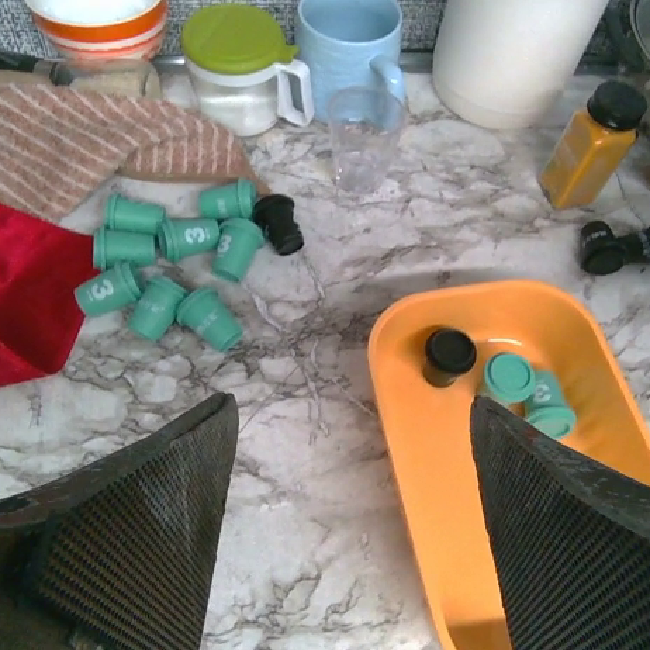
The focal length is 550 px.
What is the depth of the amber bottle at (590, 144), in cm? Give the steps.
Physical size: about 5.3 cm
Endpoints: (566, 128), (618, 163)
Size in the image = sqrt((618 - 566)^2 + (163 - 128)^2) = 63 px
Distance from the camera = focal length * physical size / size in the image = 550 * 5.3 / 63 = 46.3 cm
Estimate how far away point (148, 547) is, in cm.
9.0
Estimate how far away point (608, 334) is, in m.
0.452
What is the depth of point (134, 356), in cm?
40.0
